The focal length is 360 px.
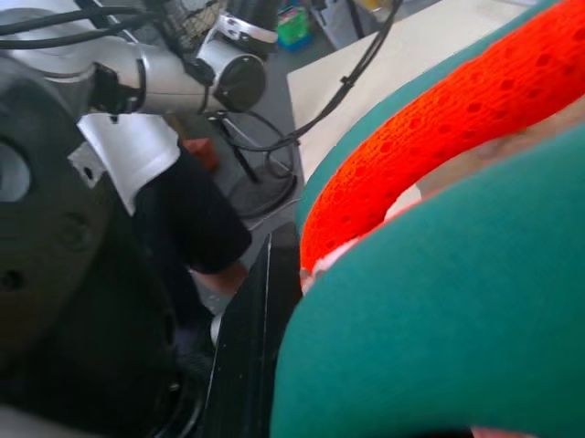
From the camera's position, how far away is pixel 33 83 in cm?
22.5

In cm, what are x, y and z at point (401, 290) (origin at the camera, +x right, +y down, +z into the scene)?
(1.6, 1.0, 5.0)

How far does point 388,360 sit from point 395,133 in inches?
1.42

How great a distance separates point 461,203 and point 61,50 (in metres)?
0.302

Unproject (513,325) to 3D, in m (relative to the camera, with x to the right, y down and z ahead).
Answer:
(0.027, 0.013, 0.043)

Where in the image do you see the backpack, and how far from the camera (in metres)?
[440, 301], 0.047 metres

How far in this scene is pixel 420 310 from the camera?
0.048 meters

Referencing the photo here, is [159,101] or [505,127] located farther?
[159,101]

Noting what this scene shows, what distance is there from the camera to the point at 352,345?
5.1 cm

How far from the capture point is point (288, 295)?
0.214 ft

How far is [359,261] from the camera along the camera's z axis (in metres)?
0.056

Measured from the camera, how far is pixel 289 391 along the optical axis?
0.179ft

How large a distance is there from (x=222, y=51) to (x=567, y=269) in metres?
0.387

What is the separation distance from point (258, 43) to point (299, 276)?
1.227ft

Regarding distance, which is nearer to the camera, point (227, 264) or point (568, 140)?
point (568, 140)

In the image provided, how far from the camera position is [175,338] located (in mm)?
330

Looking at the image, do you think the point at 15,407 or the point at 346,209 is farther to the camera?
the point at 15,407

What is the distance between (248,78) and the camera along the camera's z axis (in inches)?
15.36
